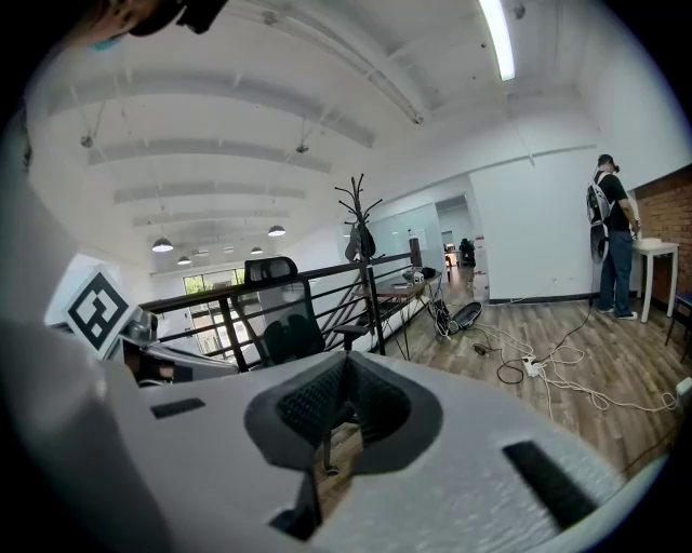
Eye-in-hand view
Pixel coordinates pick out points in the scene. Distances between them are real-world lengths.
1. How far from the spot at pixel [266, 172] is the spot at pixel [316, 152]?
1.28 m
2. Check: the spot at pixel [258, 325] nearer than 2 m to camera? True or false?
True
3. How far is the spot at pixel [316, 152] from me, looking through this camera?
3.10 m
4. Camera-to-spot at pixel [318, 340] range?
1.02 m
5. What's the distance from my viewpoint to the spot at pixel [266, 172]?
3.30 m
6. Estimate the camera's range to the spot at pixel [400, 164].
2.74 m
7. What distance is the spot at pixel [423, 212] from the camera at?
4.02 m
8. How far is the spot at pixel [436, 181] from me, looking through this camera?
2.38 m
